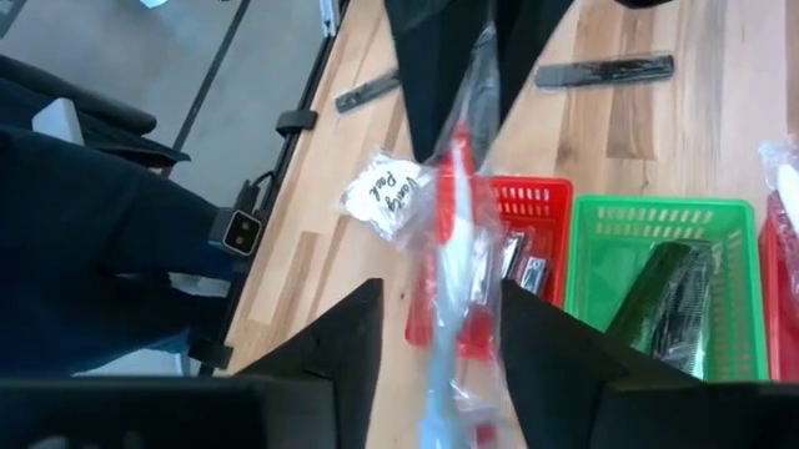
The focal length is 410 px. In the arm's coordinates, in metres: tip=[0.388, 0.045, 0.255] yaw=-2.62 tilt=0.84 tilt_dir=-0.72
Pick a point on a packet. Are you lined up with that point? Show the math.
Packet: at (452, 237)
Where the gripper would land if it went straight down: (439, 294)
Offset right in the picture: about 0.009 m
Offset up in the picture: about 0.009 m
Picture right, in the arm's axes = (cos(yaw), sin(yaw)) = (cos(-2.62), sin(-2.62)) = (-0.867, -0.498)
Picture up, in the arm's axes = (-sin(yaw), cos(yaw)) = (0.498, -0.867)
Move = offset right * picture right + offset up * picture up = 0.009 * (-0.867, -0.498) + 0.009 * (0.498, -0.867) = (-0.003, -0.012) m
Target = tip + move = (0.388, 0.045) + (-0.003, -0.012) = (0.385, 0.033) m
Length of the move = sqrt((-0.003)^2 + (-0.012)^2) = 0.012 m
Lined up (within 0.02 m)? 0.012 < 0.02, so yes
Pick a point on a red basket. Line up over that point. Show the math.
Red basket: at (531, 205)
Where the gripper would land if it went straight down: (439, 294)
Offset right in the picture: about 0.027 m
Offset up in the picture: about 0.138 m
Picture right, in the arm's axes = (cos(yaw), sin(yaw)) = (cos(-2.62), sin(-2.62)) = (-0.867, -0.498)
Picture up, in the arm's axes = (-sin(yaw), cos(yaw)) = (0.498, -0.867)
Move = offset right * picture right + offset up * picture up = 0.027 * (-0.867, -0.498) + 0.138 * (0.498, -0.867) = (0.045, -0.133) m
Target = tip + move = (0.388, 0.045) + (0.045, -0.133) = (0.433, -0.088) m
Length of the move = sqrt(0.045^2 + (-0.133)^2) = 0.140 m
Lined up already (within 0.02 m)? 0.140 >= 0.02, so no
